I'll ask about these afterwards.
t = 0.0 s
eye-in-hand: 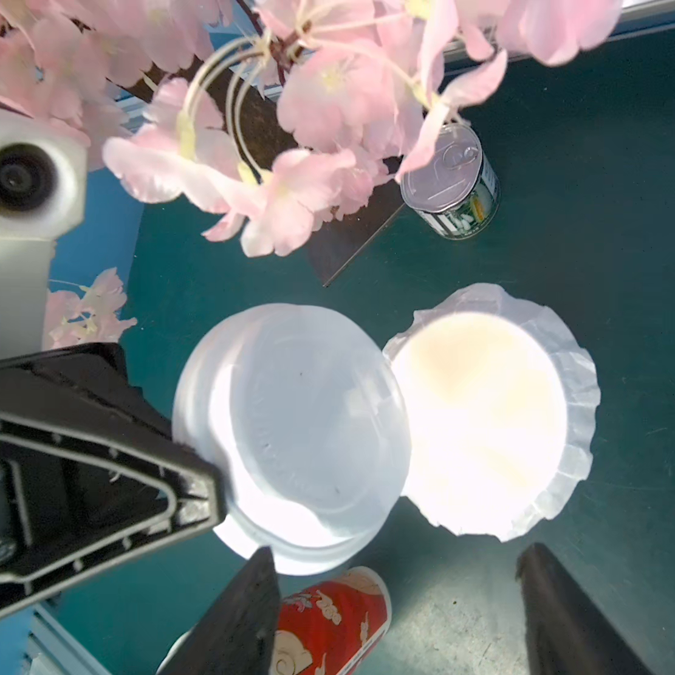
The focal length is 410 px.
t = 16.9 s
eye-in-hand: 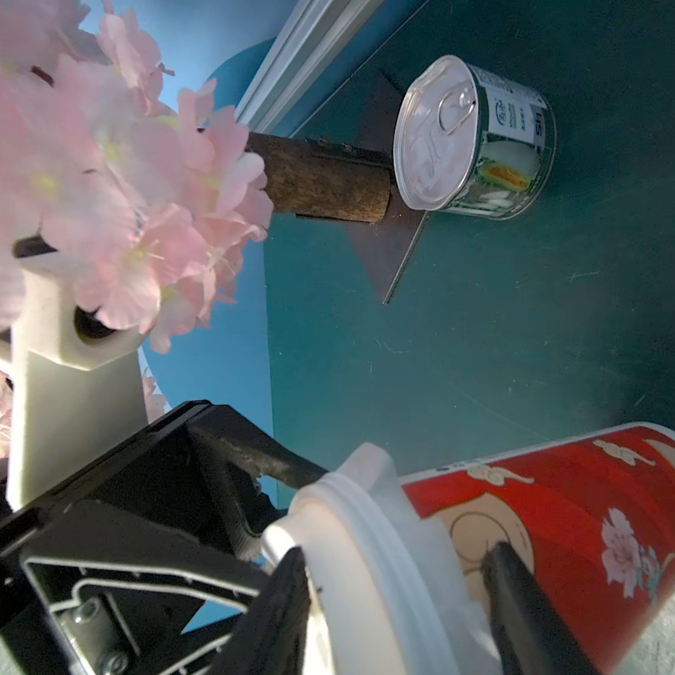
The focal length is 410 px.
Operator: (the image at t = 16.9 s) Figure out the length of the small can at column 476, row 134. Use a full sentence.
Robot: Measured end to end, the small can at column 476, row 134 is approximately 0.095 meters.
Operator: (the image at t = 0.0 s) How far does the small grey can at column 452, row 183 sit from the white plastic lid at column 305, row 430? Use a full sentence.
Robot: Taking depth into account, the white plastic lid at column 305, row 430 and the small grey can at column 452, row 183 are 0.280 meters apart.
